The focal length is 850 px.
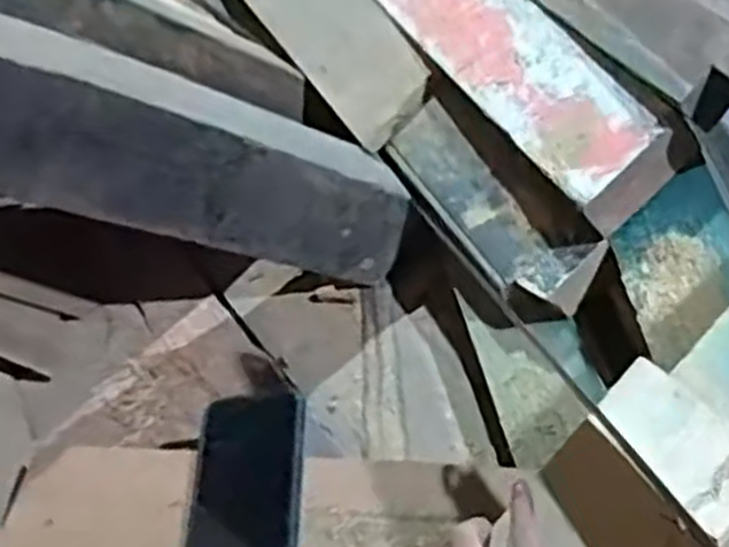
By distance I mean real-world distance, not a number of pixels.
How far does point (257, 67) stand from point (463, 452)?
448mm

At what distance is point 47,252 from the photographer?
894mm

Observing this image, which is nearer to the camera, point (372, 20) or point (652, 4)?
point (652, 4)

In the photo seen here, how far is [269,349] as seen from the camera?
88.1 cm

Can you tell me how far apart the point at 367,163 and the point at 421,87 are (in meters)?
0.091

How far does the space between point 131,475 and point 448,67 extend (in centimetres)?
44.5

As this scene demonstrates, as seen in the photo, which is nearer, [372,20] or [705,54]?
[705,54]

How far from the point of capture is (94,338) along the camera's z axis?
0.925 meters

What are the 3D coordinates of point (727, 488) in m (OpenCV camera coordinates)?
(0.197, 0.119, 0.436)

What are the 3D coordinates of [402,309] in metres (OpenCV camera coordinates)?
(0.041, 0.037, 0.880)

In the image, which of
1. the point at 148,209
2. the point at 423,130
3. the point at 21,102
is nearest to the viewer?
the point at 21,102

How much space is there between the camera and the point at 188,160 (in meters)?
0.739

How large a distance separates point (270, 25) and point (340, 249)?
333 millimetres

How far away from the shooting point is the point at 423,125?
83.8 cm

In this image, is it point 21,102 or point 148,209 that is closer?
point 21,102

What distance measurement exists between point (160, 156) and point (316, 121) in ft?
0.808

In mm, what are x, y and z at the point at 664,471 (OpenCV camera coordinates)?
(167, 112, 455)

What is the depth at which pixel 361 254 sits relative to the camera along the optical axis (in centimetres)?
85.7

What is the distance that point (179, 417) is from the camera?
85.7 cm

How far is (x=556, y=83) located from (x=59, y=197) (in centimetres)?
39.9

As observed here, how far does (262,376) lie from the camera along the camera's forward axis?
34.21 inches

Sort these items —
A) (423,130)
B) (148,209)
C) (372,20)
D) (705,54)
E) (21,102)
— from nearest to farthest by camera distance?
(705,54) < (21,102) < (148,209) < (423,130) < (372,20)

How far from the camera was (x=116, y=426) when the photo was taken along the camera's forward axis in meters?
0.865
